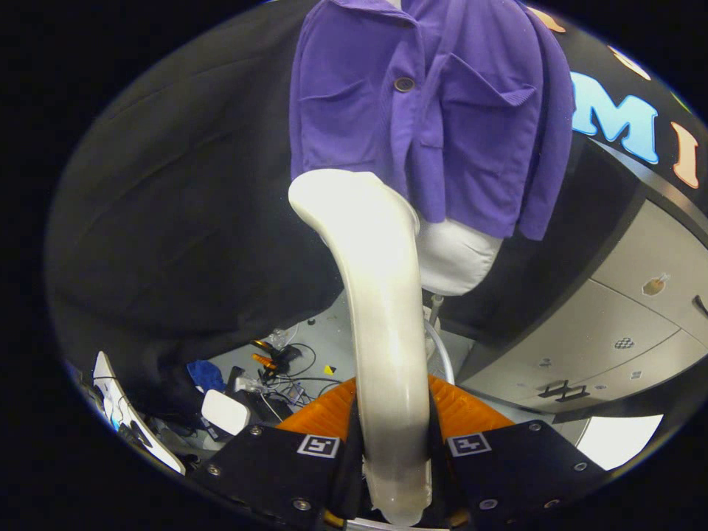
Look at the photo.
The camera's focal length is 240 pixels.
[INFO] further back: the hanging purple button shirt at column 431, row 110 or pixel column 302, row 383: Pixel column 302, row 383
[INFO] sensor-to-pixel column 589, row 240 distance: 203 millimetres
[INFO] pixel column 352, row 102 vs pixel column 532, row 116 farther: Pixel column 352, row 102
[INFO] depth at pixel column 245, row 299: 1013 millimetres
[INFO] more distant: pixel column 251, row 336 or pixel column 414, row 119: Pixel column 251, row 336
